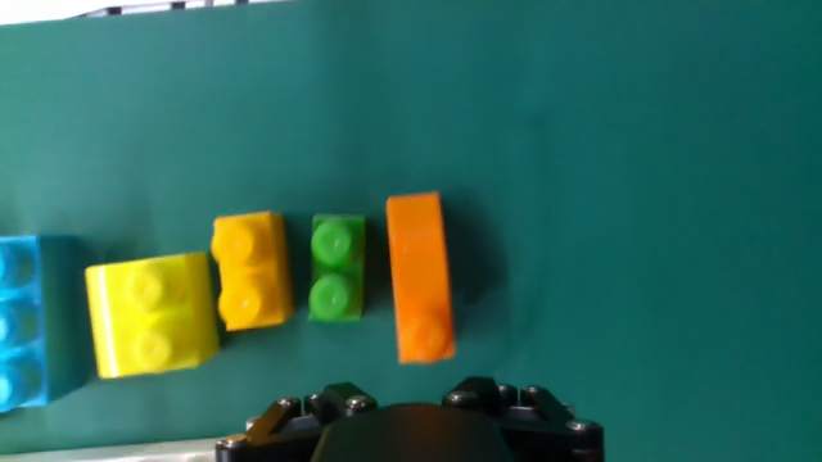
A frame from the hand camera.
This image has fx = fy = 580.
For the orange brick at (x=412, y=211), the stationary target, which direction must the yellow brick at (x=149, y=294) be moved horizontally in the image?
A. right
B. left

A. right

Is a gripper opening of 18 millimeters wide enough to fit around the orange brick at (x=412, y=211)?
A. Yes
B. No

B. No

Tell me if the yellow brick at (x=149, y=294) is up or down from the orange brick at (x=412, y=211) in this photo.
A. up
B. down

B. down

